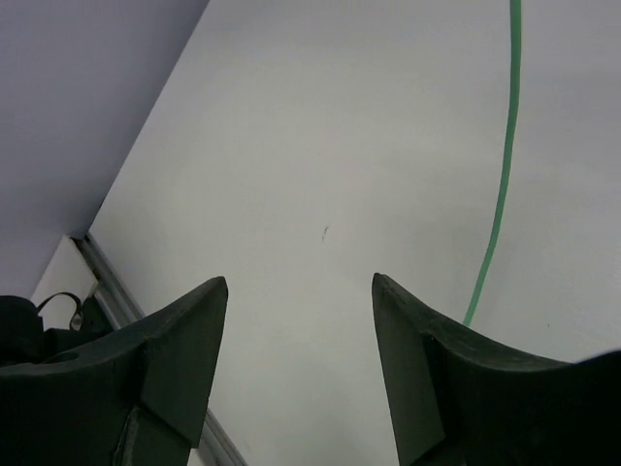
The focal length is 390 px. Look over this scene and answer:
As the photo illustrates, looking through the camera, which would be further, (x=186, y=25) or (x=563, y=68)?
(x=186, y=25)

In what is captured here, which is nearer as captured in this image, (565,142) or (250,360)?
(565,142)

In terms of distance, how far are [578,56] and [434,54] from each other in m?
0.102

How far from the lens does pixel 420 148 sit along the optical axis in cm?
28.5

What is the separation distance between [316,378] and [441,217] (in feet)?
0.476

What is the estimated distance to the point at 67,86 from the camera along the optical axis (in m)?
0.577

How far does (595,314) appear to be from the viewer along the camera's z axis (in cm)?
19.3

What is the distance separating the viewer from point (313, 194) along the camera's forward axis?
1.106 feet

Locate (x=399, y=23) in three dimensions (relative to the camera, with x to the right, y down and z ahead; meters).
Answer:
(0.077, -0.188, 0.336)

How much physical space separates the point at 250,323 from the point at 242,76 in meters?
0.306

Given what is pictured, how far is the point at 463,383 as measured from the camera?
6.1 cm

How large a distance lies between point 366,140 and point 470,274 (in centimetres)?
14.3

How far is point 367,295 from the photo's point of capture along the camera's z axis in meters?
0.276

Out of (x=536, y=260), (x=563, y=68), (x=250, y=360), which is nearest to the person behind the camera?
(x=536, y=260)

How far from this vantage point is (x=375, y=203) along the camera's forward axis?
0.295 meters

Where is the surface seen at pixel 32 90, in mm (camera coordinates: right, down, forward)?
(-408, -211, 552)

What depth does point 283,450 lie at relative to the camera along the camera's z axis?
27.8 cm

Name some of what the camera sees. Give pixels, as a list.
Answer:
- green cable (503, 175)
